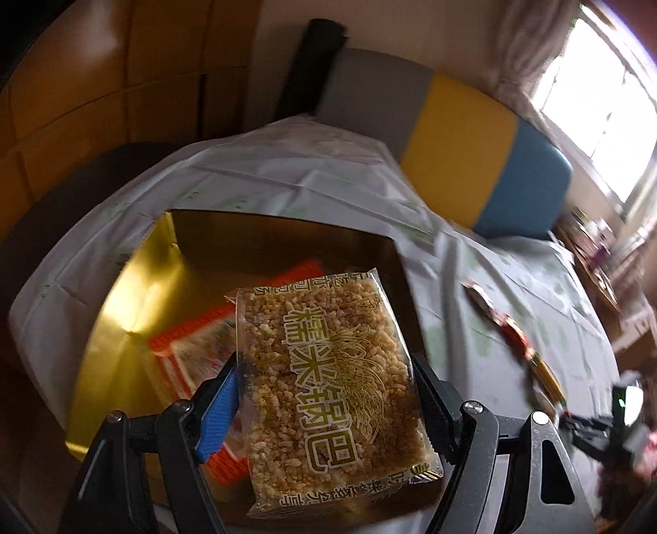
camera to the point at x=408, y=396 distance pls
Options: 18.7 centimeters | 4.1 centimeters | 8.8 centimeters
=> 8.8 centimeters
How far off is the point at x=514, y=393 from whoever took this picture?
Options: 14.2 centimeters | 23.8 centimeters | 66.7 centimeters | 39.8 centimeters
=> 23.8 centimeters
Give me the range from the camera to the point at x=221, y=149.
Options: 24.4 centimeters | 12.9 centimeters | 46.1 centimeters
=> 46.1 centimeters
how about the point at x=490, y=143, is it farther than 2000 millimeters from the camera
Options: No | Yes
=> No
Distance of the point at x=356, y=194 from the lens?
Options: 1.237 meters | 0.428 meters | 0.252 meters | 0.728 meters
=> 0.428 meters
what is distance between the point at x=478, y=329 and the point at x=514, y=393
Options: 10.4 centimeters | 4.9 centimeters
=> 10.4 centimeters
